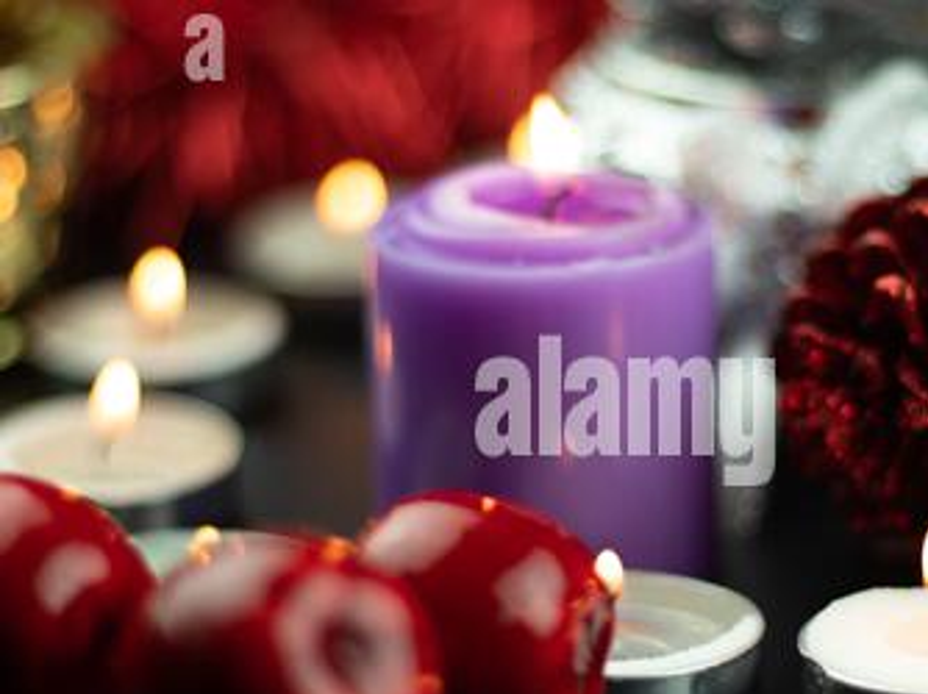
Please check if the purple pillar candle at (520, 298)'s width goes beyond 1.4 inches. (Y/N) Y
